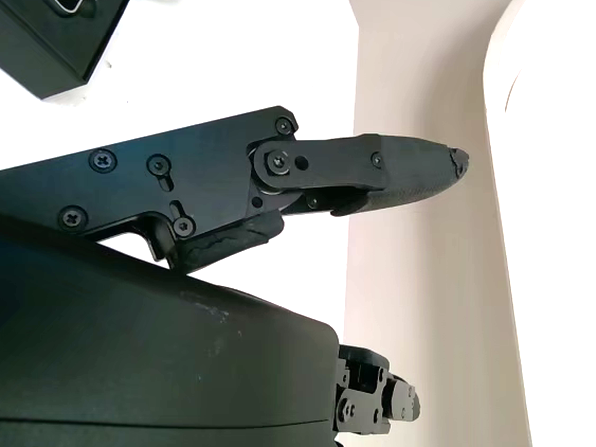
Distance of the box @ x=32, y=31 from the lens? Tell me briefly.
The box @ x=32, y=31 appears at a camera distance of 192 mm.
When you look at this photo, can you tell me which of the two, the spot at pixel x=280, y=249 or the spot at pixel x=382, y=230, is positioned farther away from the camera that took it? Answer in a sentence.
As for the spot at pixel x=280, y=249 and the spot at pixel x=382, y=230, the farther away is the spot at pixel x=382, y=230.
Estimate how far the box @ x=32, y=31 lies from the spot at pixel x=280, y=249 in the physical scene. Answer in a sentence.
As the crow flies, the spot at pixel x=280, y=249 to the box @ x=32, y=31 is 335 mm.
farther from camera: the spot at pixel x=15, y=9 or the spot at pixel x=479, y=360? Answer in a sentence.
Between the spot at pixel x=479, y=360 and the spot at pixel x=15, y=9, the one that lies farther from the camera is the spot at pixel x=479, y=360.
